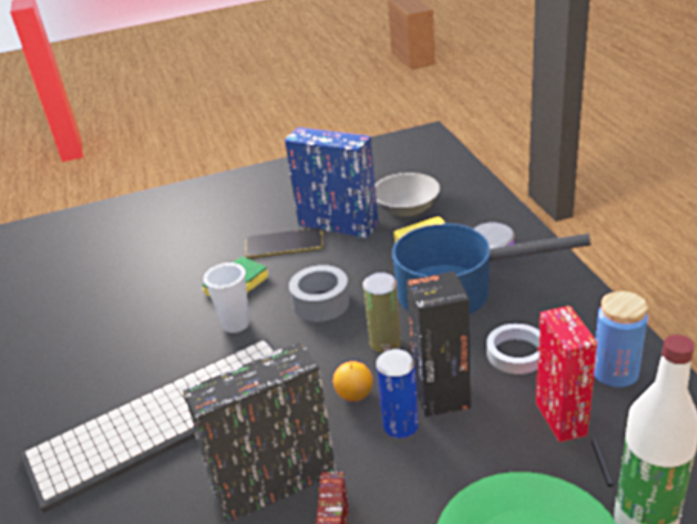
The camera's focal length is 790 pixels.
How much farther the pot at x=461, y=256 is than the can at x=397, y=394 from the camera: 0.38 m.
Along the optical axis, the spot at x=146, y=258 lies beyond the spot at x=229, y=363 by 0.32 m.
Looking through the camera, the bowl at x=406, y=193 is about 1.74 m away.
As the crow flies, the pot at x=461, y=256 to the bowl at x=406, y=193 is 0.30 m.
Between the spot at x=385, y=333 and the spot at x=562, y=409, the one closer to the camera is the spot at x=562, y=409.
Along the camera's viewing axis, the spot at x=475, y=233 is 1.44 m out.
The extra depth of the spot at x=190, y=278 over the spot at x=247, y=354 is 0.24 m.
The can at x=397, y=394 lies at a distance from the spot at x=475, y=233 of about 0.43 m.
